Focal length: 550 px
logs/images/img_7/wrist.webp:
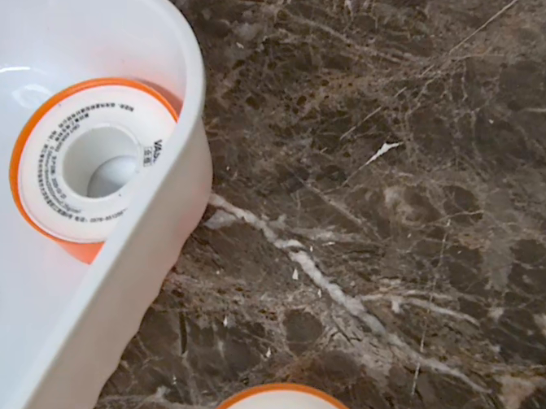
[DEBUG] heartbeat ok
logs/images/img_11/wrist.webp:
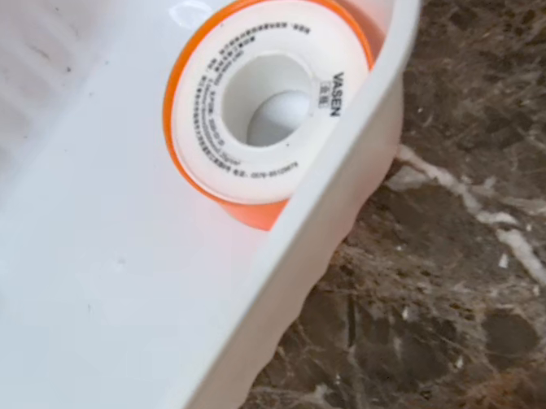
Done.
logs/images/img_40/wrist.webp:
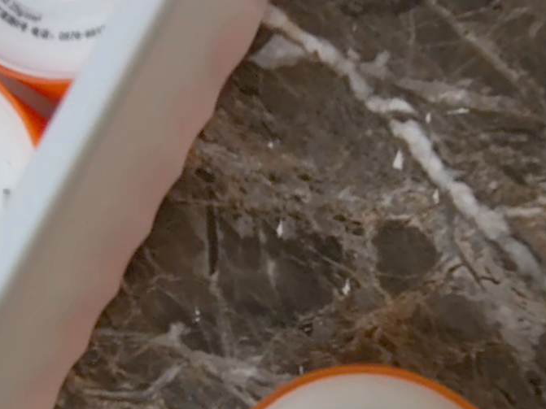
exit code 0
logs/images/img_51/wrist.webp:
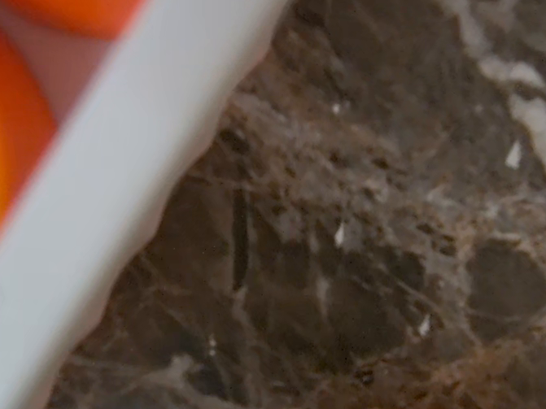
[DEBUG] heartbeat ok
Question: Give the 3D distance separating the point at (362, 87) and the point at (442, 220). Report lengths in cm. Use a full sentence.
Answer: The Euclidean distance from the point at (362, 87) to the point at (442, 220) measures 2.6 cm.

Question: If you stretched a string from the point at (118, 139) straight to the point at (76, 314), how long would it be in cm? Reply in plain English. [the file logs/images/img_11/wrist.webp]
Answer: Straight-line distance, the point at (118, 139) to the point at (76, 314): 6.7 cm.

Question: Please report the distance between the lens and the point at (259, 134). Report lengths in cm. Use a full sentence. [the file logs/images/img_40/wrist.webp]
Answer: From where the picture was taken, the point at (259, 134) is about 14.7 cm away.

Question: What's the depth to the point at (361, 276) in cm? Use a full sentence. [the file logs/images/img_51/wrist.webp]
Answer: In camera coordinates, the point at (361, 276) has a depth of 9.8 cm.

